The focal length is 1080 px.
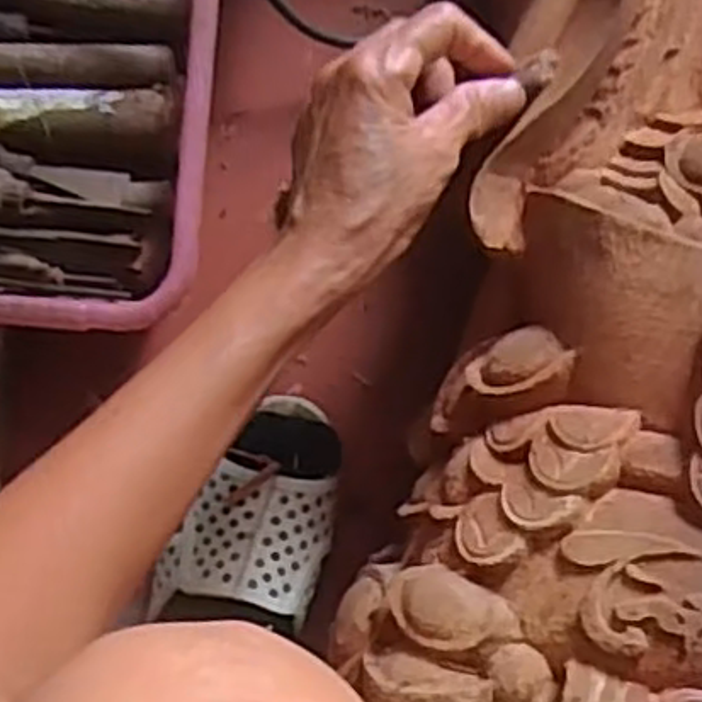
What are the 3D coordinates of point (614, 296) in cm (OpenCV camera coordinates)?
(10.5, -2.1, 42.7)

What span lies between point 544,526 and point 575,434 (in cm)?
4.0

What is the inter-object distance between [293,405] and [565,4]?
247 mm

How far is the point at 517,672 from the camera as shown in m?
0.401

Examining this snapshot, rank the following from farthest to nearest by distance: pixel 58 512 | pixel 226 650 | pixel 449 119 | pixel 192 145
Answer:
1. pixel 192 145
2. pixel 449 119
3. pixel 58 512
4. pixel 226 650

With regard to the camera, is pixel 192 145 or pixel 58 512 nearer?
pixel 58 512

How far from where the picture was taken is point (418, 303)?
0.612m

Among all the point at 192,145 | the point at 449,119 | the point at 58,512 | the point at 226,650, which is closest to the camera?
the point at 226,650

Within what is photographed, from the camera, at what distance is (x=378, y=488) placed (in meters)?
0.609

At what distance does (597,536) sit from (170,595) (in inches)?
10.01

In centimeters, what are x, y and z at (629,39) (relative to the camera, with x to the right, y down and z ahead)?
(12.0, -13.1, 47.0)

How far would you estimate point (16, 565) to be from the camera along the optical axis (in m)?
0.370

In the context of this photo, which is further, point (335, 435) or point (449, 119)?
point (335, 435)

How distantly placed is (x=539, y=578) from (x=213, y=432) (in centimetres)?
14.0

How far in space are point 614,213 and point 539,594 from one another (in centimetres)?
15.5

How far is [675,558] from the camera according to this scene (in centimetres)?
40.2

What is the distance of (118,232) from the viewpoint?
565 mm

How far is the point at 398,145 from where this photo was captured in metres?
0.437

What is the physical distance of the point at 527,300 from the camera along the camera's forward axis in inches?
18.56

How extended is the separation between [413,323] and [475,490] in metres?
0.184

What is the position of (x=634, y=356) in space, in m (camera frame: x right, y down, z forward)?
(0.113, 0.003, 0.424)

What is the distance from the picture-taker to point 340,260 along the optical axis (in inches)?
16.90
